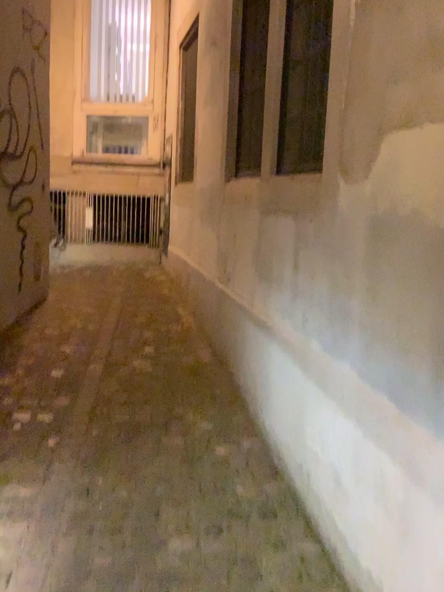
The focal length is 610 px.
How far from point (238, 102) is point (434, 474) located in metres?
2.46

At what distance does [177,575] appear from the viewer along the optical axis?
6.17 feet

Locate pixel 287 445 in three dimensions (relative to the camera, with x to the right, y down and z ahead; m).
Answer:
(0.25, 0.57, 2.38)

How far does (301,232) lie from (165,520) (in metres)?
1.12

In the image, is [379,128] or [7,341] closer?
[379,128]

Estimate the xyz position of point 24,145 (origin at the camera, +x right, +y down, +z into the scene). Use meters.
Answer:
(-1.37, -1.04, 4.17)

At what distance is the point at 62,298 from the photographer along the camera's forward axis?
494cm

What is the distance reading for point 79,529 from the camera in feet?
6.71

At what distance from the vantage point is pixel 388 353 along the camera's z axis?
159 centimetres

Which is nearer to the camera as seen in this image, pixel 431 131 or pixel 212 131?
pixel 431 131

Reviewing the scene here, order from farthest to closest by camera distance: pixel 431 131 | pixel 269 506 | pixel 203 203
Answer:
pixel 203 203, pixel 269 506, pixel 431 131

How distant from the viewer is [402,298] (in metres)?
1.52

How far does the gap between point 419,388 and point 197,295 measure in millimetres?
2824

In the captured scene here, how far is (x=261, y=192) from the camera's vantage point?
2826 millimetres

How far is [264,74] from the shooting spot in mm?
2802

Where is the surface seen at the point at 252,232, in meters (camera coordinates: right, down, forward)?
(0.15, -0.31, 2.94)

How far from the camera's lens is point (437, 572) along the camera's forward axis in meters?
1.36

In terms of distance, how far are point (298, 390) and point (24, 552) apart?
104 centimetres

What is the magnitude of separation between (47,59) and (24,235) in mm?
1611

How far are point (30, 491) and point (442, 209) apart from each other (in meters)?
1.72

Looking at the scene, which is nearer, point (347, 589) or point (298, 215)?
point (347, 589)

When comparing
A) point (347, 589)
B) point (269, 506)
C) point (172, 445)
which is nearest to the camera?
point (347, 589)

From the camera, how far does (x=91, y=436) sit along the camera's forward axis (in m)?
2.65
